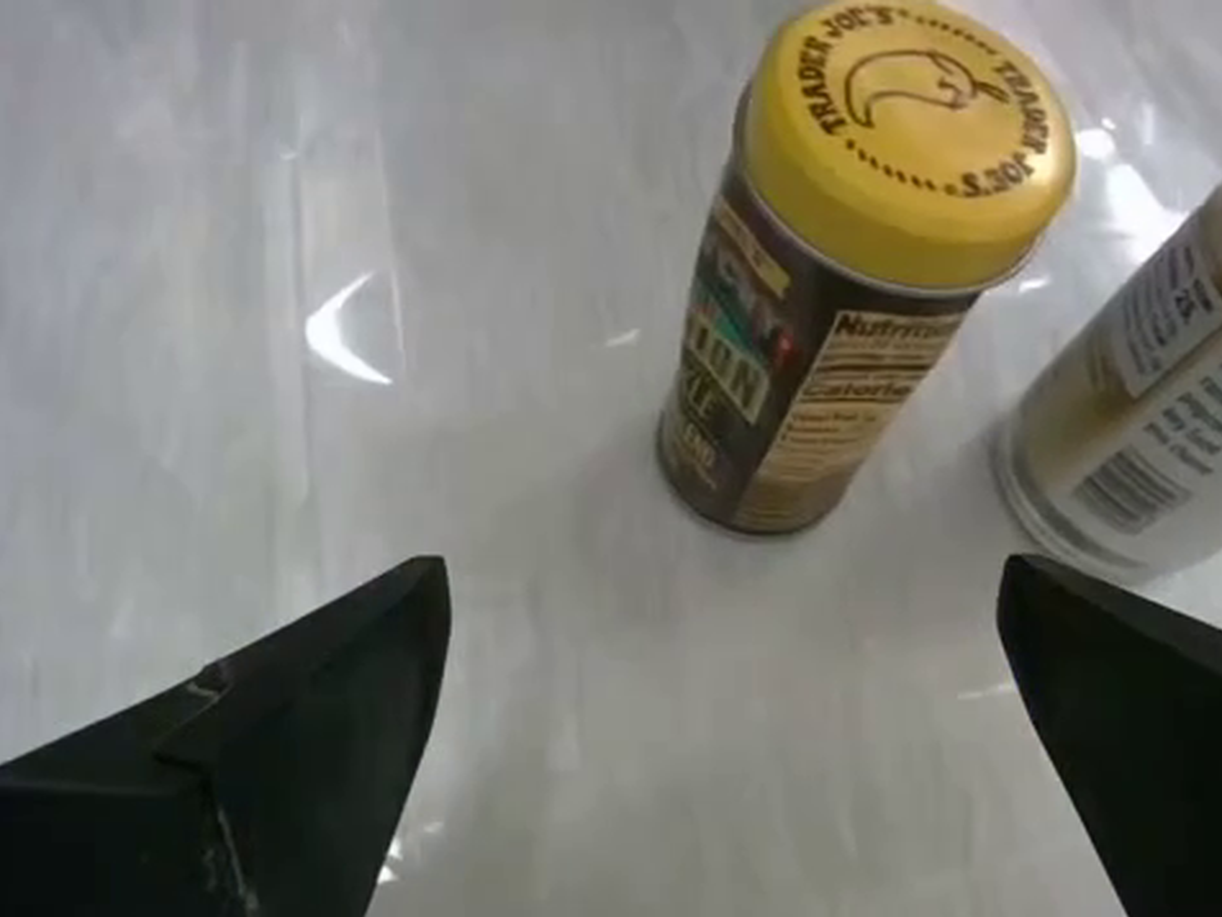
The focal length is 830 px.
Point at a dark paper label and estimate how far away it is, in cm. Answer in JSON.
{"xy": [786, 399], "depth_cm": 14.1}
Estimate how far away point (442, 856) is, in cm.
16.2
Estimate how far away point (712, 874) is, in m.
0.167
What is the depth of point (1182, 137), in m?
0.298
